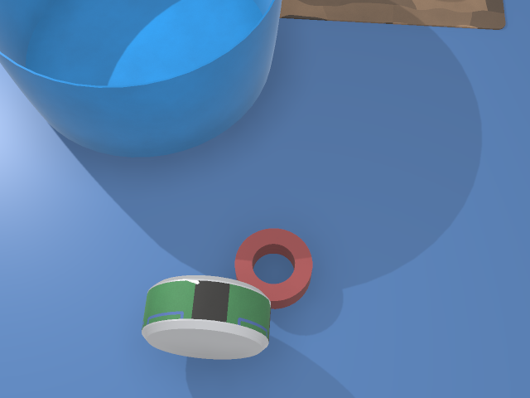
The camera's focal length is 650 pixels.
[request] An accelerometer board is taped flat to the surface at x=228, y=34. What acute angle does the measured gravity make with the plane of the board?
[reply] 90 degrees.
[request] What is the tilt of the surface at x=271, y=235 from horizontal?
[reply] 0 degrees.
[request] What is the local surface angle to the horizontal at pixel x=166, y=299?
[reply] 32 degrees.
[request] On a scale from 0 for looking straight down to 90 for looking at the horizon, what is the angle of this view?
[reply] 27 degrees.
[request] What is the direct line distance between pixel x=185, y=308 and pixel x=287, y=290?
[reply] 10 centimeters.
